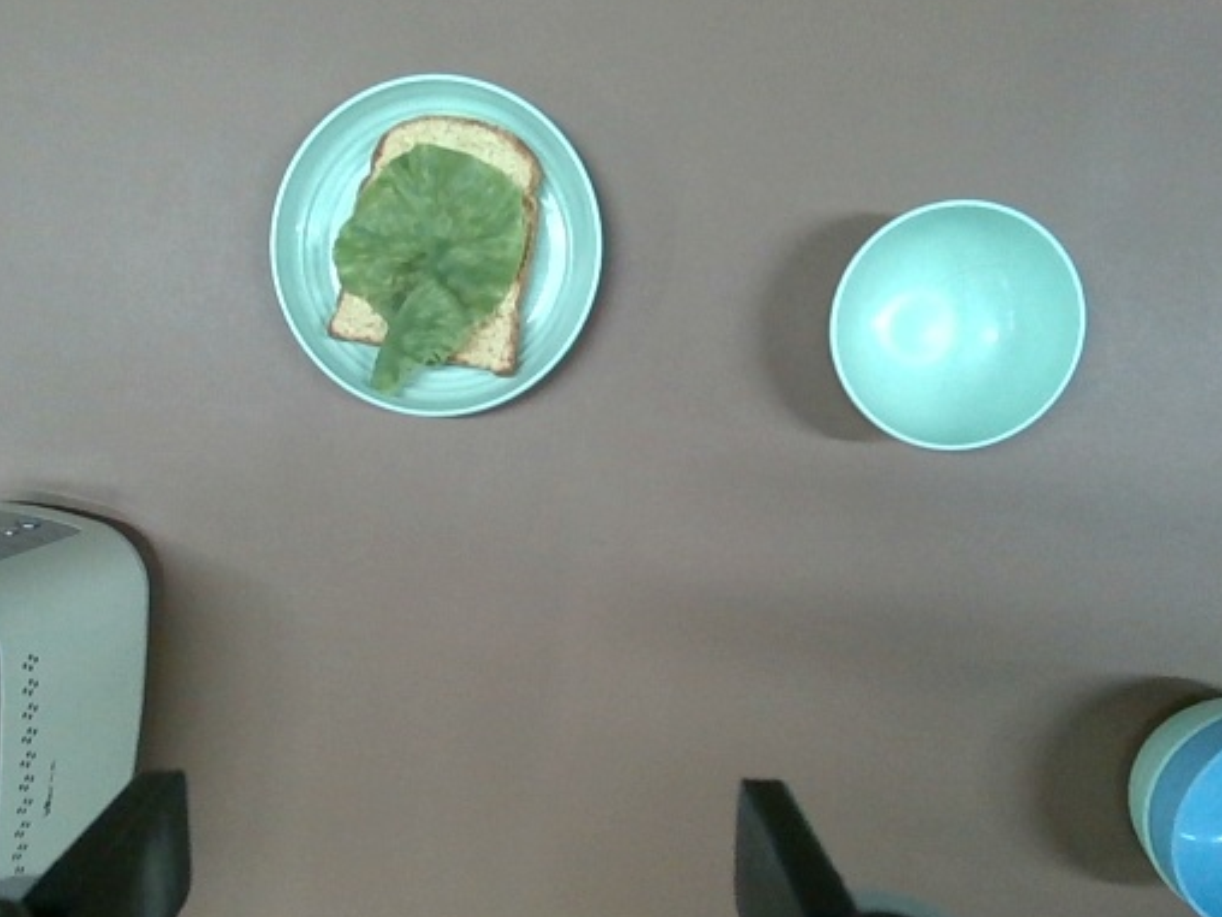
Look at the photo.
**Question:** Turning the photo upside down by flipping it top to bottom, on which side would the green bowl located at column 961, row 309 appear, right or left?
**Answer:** Right.

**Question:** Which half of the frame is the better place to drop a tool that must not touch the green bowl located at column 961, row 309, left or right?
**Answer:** Left.

